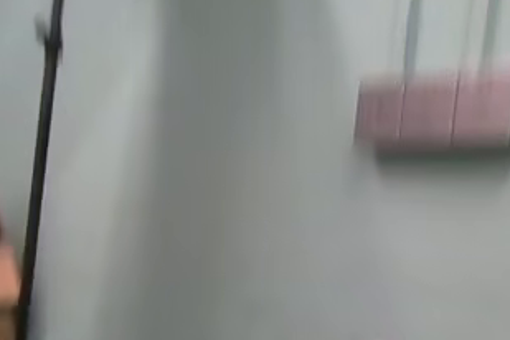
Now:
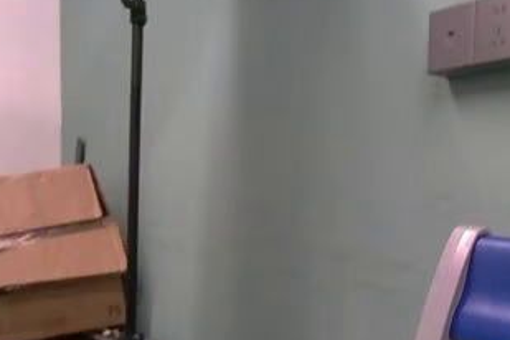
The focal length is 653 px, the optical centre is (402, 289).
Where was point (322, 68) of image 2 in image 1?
[247, 120]
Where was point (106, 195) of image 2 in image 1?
[2, 214]
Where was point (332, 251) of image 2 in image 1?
[243, 307]
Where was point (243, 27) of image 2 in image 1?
[167, 65]
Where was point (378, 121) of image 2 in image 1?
[300, 182]
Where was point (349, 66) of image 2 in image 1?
[274, 123]
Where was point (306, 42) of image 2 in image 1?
[232, 91]
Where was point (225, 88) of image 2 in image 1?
[143, 124]
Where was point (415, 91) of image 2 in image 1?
[339, 158]
